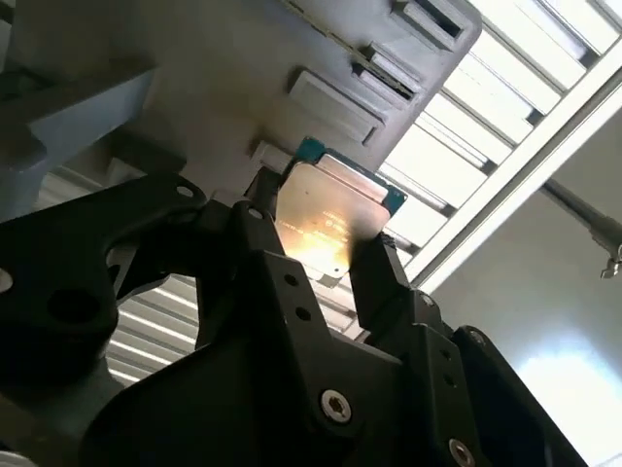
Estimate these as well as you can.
Query: If only the left half of the picture were kept, would the part of the grey tray at (195, 58) be cropped out?
(A) no
(B) yes
Result: (A)
Query: Would the test x > width / 2 evaluate to true for the grey tray at (195, 58)?
(A) yes
(B) no
Result: (B)
